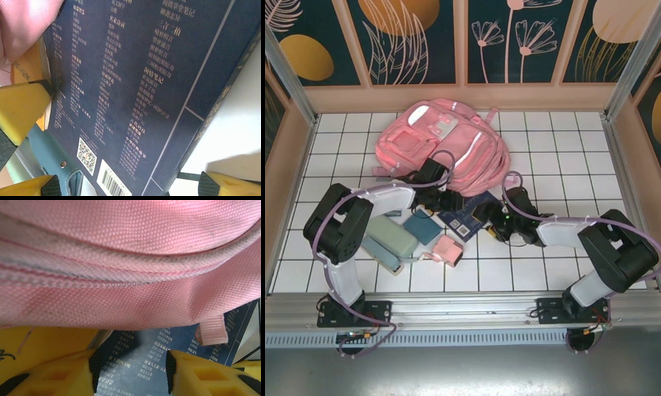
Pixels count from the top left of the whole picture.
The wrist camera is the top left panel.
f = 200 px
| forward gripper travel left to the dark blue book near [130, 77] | 0.026 m |
